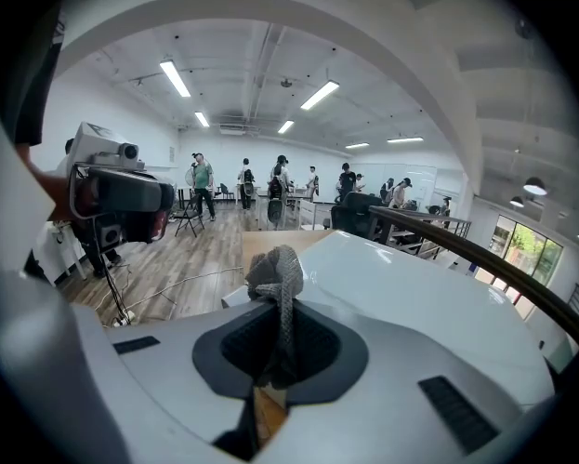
Where along the depth axis is pixel 300,100, counting from the camera?
Answer: 3.30 m.
How far off is the cloth at 275,268 from whoever took this picture?
Answer: 0.11 m.
Which is nearer in depth, pixel 292,100 or pixel 225,164?
Answer: Pixel 292,100.
hey which is further back, pixel 262,100 or pixel 223,184
Answer: Pixel 223,184.
Checking: how far is pixel 198,127 from my camera right now?
Answer: 4.21 m.
how far away is the cloth at 275,268 from pixel 292,100
Answer: 5.09 m.
Find the distance between pixel 222,163 and the camera.
Answer: 4.94 m.
